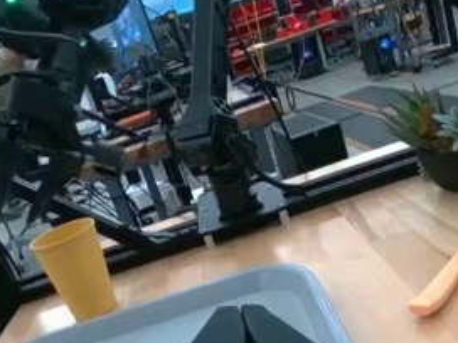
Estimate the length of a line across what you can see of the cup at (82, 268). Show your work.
Real span ≈ 6.8 cm
Opposite edges: (50, 279), (105, 262)
Apparent span = √((105 - 50)² + (279 - 262)²) = 58 px
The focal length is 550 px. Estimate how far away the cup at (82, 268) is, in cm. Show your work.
Distance from the camera = focal length × real span / apparent span = 550 × 6.8 / 58 = 64.5 cm
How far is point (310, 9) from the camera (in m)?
5.207
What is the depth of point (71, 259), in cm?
64.0
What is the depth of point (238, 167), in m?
0.747
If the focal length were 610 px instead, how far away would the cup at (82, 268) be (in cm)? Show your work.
Distance from the camera = focal length × real span / apparent span = 610 × 6.8 / 58 = 71.5 cm
